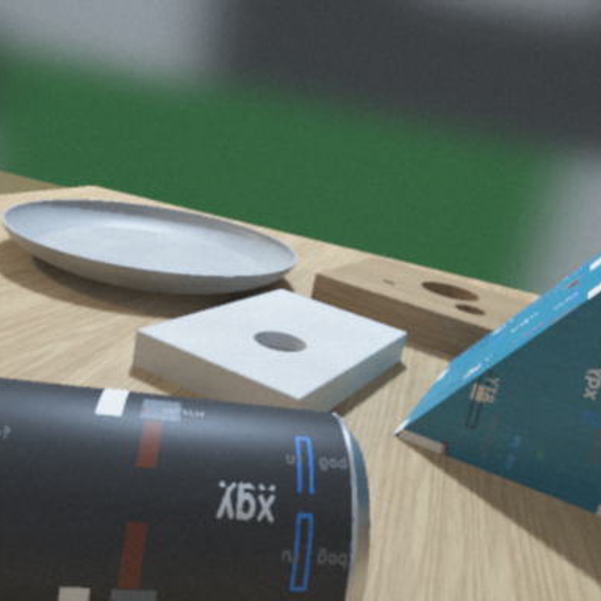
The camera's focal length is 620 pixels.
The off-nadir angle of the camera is 74 degrees.
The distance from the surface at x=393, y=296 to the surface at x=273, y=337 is 10.5 centimeters.
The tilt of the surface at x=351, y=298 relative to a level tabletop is 90 degrees.
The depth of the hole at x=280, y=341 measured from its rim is 0.8 centimeters.
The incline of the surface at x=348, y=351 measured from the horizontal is 0 degrees.
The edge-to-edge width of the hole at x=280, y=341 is 2.5 centimeters.
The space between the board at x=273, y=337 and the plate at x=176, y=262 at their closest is 1.3 centimeters.
